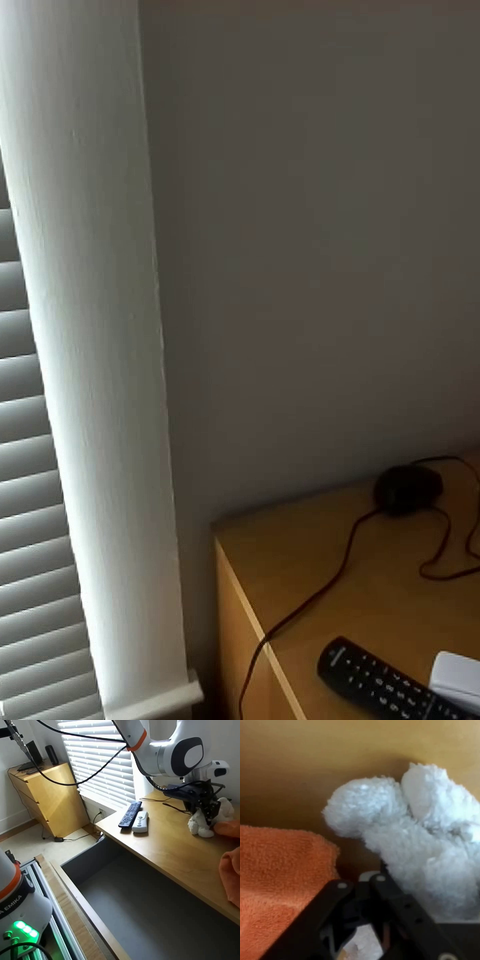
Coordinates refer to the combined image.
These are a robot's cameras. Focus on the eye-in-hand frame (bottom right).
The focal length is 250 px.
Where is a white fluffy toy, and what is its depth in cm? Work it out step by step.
Location: (415, 840)
Endpoints: (389, 874), (465, 789)
Span in pixels = √((465 − 389)² + (874 − 789)²) = 114 px
Actual span ≈ 6.3 cm
Depth = focal length × actual span ÷ span in pixels = 250 × 6.3 ÷ 114 = 13.8 cm
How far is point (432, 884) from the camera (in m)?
0.12
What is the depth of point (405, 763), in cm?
15.6
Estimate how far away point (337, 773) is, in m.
0.16
